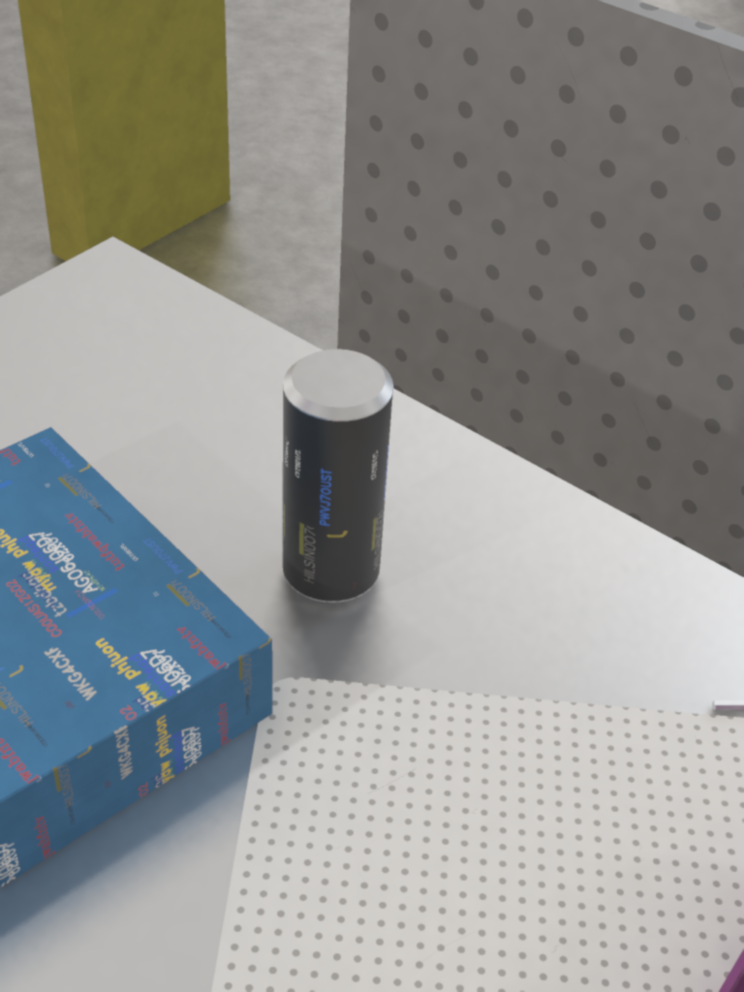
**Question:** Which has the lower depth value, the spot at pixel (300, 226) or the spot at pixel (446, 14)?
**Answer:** spot at pixel (446, 14)

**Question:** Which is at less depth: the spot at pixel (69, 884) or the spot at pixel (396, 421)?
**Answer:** spot at pixel (69, 884)

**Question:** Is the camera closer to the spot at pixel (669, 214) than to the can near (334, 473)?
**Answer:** No

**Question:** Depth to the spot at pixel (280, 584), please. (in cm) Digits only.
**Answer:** 72.6

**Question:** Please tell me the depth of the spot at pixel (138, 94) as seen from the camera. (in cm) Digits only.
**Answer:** 241.7

